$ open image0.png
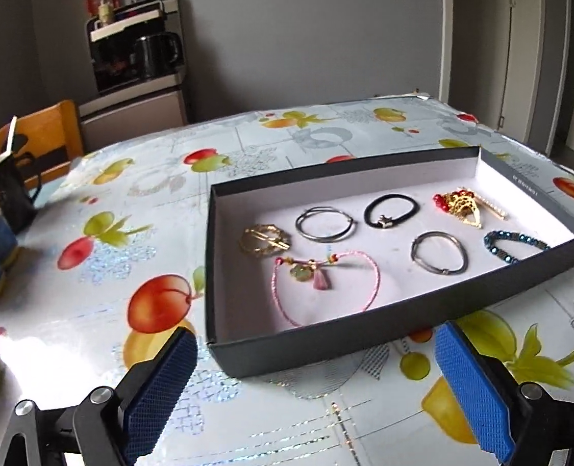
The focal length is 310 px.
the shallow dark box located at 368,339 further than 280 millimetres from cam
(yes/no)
no
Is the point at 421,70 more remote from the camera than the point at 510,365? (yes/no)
yes
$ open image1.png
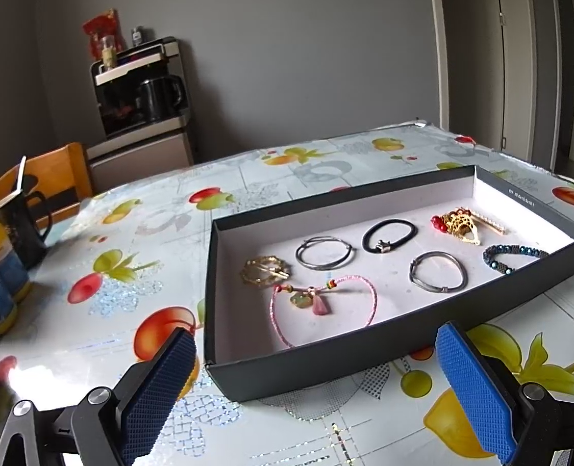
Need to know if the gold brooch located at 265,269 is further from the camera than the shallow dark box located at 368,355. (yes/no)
yes
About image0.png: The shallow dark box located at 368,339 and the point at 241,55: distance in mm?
Approximately 1354 millimetres.
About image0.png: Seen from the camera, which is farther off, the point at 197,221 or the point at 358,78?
The point at 358,78, it's more distant.
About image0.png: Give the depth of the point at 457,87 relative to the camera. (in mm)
1787 millimetres or so.
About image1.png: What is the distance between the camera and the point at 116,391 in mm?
Its depth is about 73 millimetres.
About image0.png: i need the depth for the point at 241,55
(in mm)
About 1205 millimetres.
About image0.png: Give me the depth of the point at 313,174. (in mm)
The depth is 290 millimetres.
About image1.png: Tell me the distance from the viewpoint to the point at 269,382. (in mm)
Its depth is about 159 millimetres.
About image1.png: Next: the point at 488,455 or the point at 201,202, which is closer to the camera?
The point at 488,455, I think.
